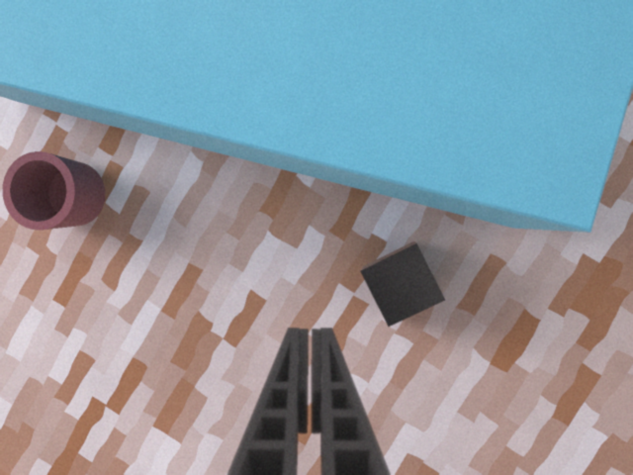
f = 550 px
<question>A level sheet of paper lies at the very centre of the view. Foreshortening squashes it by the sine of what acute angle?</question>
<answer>around 82 degrees</answer>
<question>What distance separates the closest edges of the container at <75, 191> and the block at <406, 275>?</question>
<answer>around 13 cm</answer>
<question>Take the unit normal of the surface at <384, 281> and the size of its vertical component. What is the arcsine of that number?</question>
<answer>around 90 degrees</answer>
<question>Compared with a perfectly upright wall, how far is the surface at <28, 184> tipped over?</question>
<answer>around 3 degrees</answer>
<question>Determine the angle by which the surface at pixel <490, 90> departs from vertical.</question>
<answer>around 90 degrees</answer>
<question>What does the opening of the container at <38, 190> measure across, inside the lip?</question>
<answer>around 3 cm</answer>
